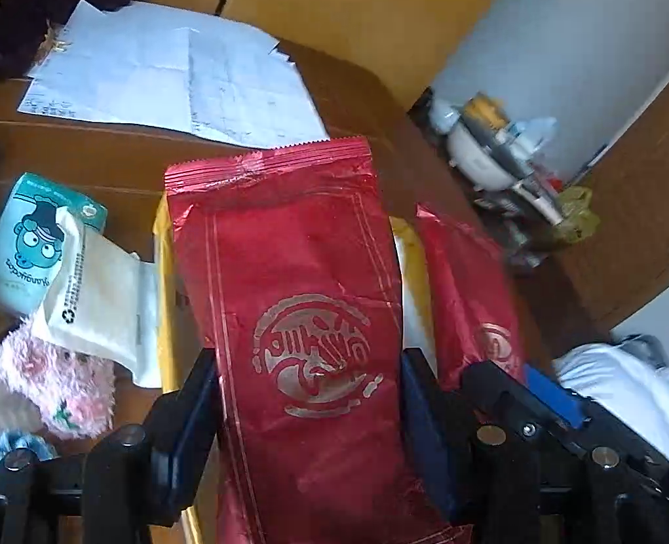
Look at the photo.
### For this image, determine the depth of the spot at pixel <461, 31>. (Unit: m) Digits only.
0.614

### Distance, the spot at pixel <616, 159> to the spot at pixel <129, 101> (m)? Digits only.
2.767

### Tell me the distance between the camera and the spot at pixel <616, 159>. (Unit: m) Digits only.
2.084

